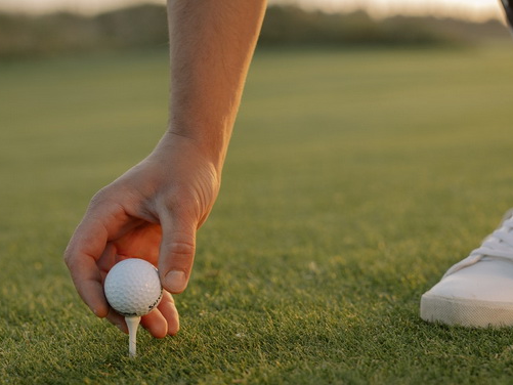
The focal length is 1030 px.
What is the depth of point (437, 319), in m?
0.836
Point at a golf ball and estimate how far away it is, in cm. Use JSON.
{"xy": [133, 287], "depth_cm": 77.5}
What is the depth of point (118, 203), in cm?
78.2
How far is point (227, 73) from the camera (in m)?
0.824
